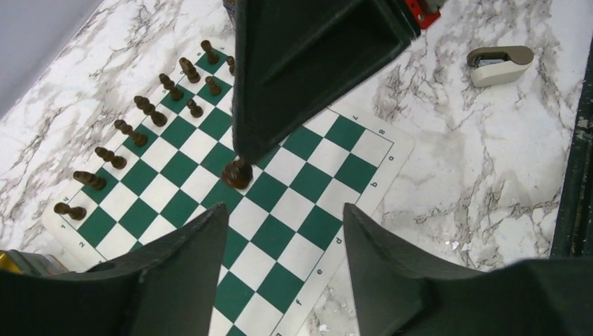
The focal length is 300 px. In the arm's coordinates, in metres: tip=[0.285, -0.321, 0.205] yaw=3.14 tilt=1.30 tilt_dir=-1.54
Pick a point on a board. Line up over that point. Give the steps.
Board: pixel (332, 166)
Where the gripper would land: (313, 262)
Gap right in the picture ≈ 0.025 m
Gap up in the picture ≈ 0.107 m
Picture right, in the arm's axes = (cos(yaw), sin(yaw)) = (cos(3.14), sin(3.14)) = (-1.000, 0.002)
Picture up, in the arm's axes = (-sin(yaw), cos(yaw)) = (-0.002, -1.000)
Move = gap right * picture right + gap up * picture up = 0.025 * (-1.000, 0.002) + 0.107 * (-0.002, -1.000) = (-0.025, -0.107) m
Target = tip + move = (0.285, -0.321) + (-0.025, -0.107) = (0.260, -0.428) m
Length of the move = sqrt((-0.025)^2 + (-0.107)^2) = 0.110 m
Lined up before moving (within 0.02 m)? 0.110 >= 0.02, so no
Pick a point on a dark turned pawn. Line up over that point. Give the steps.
Dark turned pawn: pixel (77, 213)
Where the gripper would land: (313, 262)
Gap right in the picture ≈ -0.280 m
Gap up in the picture ≈ 0.062 m
Picture right, in the arm's axes = (cos(yaw), sin(yaw)) = (cos(3.14), sin(3.14)) = (-1.000, 0.002)
Picture up, in the arm's axes = (-sin(yaw), cos(yaw)) = (-0.002, -1.000)
Move = gap right * picture right + gap up * picture up = -0.280 * (-1.000, 0.002) + 0.062 * (-0.002, -1.000) = (0.280, -0.063) m
Target = tip + move = (0.285, -0.321) + (0.280, -0.063) = (0.565, -0.384) m
Length of the move = sqrt(0.280^2 + (-0.063)^2) = 0.287 m
Lined up before moving (within 0.02 m)? 0.287 >= 0.02, so no
